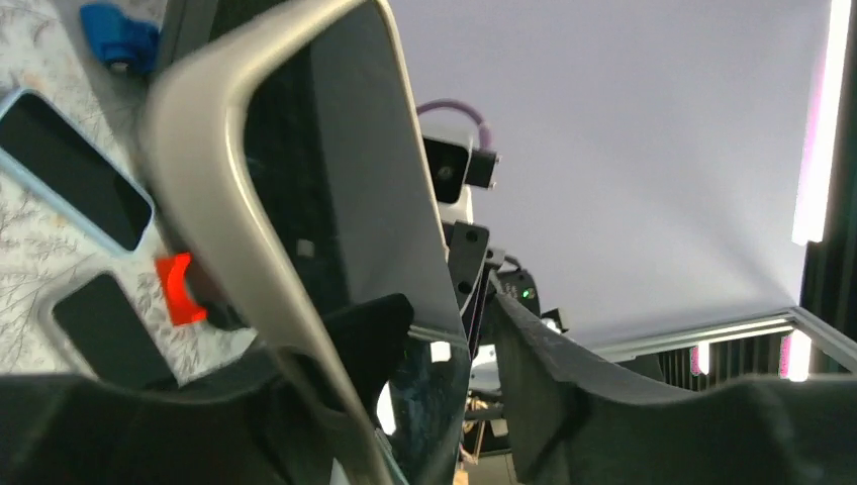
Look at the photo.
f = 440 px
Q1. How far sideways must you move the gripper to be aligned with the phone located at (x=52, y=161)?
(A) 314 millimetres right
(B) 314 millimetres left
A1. (B)

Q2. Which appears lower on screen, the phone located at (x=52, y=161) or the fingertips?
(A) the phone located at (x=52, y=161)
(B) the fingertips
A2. (B)

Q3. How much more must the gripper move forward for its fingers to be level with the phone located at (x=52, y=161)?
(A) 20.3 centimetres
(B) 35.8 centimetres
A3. (A)

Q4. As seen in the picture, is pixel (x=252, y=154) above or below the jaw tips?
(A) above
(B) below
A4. (A)

